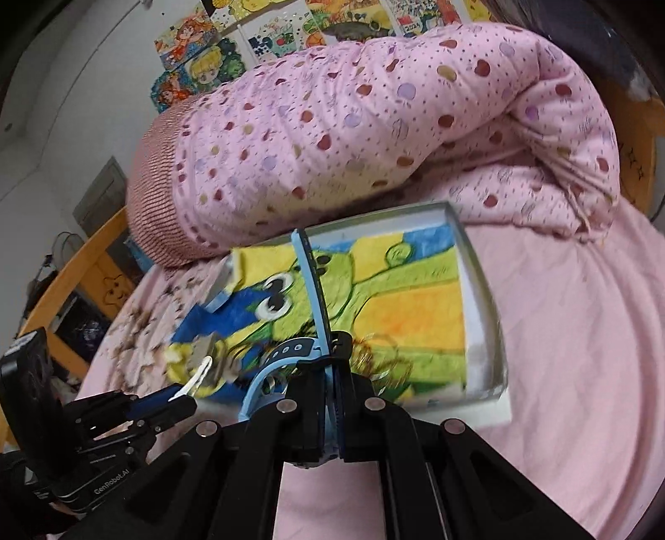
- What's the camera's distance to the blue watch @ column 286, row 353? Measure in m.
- 0.112 m.
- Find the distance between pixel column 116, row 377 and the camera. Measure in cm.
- 30.9 cm.
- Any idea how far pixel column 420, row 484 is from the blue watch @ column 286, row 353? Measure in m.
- 0.084 m.
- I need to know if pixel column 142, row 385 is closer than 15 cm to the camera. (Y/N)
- N.
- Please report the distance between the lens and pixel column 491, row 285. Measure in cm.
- 22.9 cm.
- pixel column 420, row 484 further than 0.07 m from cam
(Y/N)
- N.
